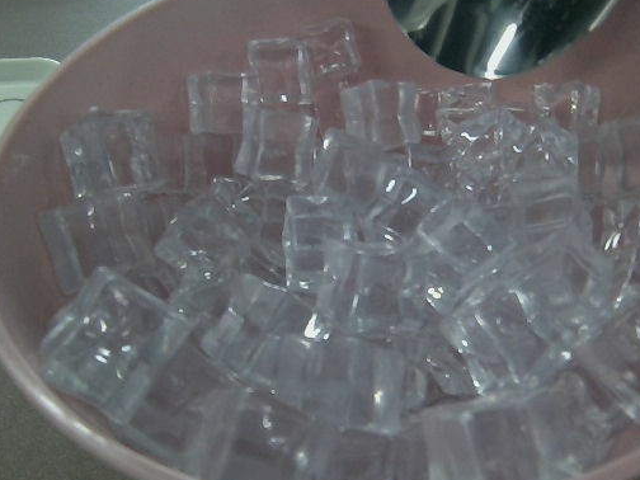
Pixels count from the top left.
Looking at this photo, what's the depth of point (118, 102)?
approx. 199 mm

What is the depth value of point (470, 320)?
approx. 152 mm

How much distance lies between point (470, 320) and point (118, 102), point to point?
approx. 133 mm

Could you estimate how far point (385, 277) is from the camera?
approx. 164 mm

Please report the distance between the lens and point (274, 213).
approx. 200 mm

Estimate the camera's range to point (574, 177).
approx. 181 mm

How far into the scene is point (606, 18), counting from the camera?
approx. 177 mm

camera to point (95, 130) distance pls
approx. 179 mm

